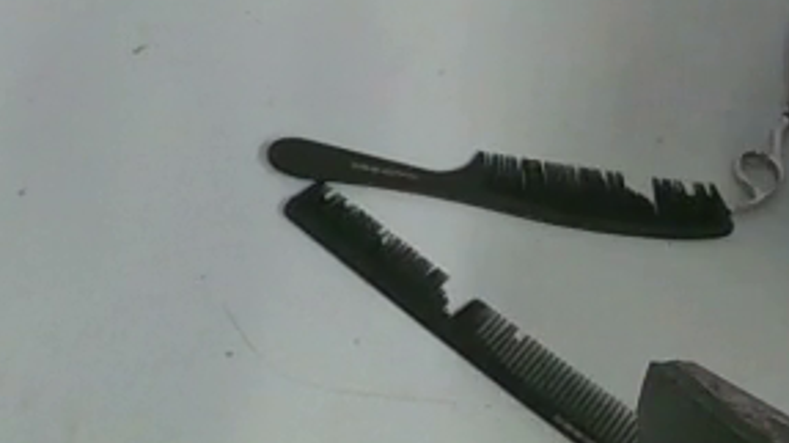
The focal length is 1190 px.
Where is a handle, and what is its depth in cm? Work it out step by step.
Location: (314, 160)
Opposite edges: (268, 149), (414, 186)
Span in pixels = √((414 - 268)² + (186 - 149)²) = 151 px
True span ≈ 6.4 cm
Depth = focal length × true span / span in pixels = 1190 × 6.4 / 151 = 50.4 cm
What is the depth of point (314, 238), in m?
0.474
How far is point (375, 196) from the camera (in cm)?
49.4
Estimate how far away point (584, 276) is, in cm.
48.9
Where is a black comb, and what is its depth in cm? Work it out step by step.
Location: (556, 193)
Opposite edges: (267, 153), (730, 218)
Span in pixels = √((730 - 267)² + (218 - 153)²) = 468 px
True span ≈ 20.6 cm
Depth = focal length × true span / span in pixels = 1190 × 20.6 / 468 = 52.4 cm
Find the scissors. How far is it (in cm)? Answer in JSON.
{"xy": [760, 171], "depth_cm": 54.7}
